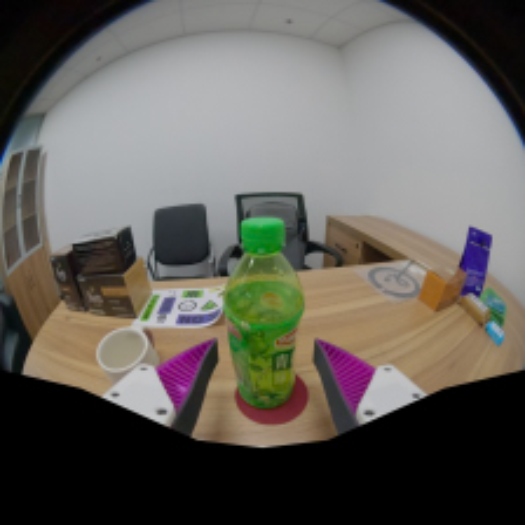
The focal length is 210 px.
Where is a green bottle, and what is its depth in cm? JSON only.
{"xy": [266, 322], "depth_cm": 13.3}
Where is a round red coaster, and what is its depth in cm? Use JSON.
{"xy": [270, 416], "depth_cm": 17.9}
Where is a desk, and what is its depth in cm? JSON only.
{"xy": [376, 324], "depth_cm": 31.5}
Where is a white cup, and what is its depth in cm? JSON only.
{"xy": [123, 350], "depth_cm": 20.1}
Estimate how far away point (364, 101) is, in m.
1.080
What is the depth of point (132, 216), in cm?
137.0
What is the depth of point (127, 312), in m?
0.328
